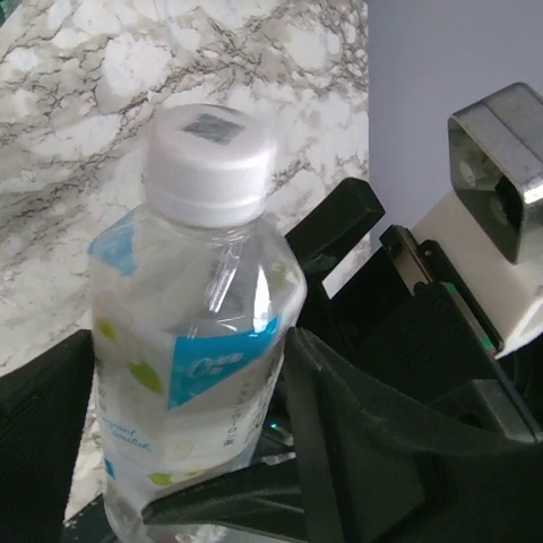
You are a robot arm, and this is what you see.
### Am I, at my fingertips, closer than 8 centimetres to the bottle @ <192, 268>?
yes

